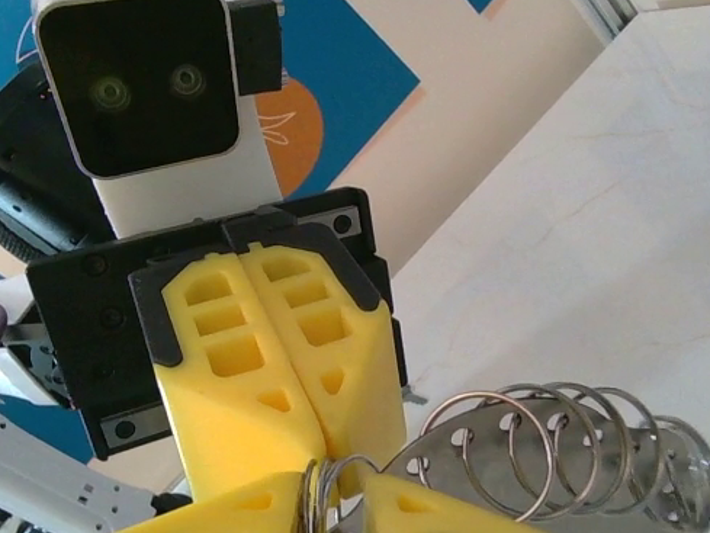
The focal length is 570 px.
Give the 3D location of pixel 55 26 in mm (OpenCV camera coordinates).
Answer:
(-65, -52, 123)

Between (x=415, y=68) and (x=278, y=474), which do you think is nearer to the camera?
(x=278, y=474)

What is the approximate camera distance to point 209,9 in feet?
0.440

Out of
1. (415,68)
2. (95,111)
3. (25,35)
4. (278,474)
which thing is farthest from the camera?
(415,68)

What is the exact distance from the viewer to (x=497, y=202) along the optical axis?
0.688 meters

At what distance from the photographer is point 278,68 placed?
15.2 cm

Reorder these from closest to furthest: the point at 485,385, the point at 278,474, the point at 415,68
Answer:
the point at 278,474
the point at 485,385
the point at 415,68

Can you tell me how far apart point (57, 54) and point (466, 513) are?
12.6cm

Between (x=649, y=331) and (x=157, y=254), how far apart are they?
384 millimetres

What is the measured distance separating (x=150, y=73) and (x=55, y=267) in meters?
0.054

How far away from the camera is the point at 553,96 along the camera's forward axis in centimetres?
80.4

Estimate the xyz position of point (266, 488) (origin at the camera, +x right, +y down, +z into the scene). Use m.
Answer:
(-0.013, 0.032, 0.081)

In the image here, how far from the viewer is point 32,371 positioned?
0.897ft

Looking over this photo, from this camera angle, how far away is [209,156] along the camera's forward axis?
0.156 m

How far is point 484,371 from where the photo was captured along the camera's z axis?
0.523m

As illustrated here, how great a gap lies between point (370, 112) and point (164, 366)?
2.213 feet

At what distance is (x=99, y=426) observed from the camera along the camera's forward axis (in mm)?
160

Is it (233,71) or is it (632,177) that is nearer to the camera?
(233,71)

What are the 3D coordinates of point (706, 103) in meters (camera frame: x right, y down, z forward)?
(0.317, -0.146, 0.534)

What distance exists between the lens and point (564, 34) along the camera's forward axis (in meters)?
0.779

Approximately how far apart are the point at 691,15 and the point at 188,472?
2.385 feet

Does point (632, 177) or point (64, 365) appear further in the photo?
point (632, 177)
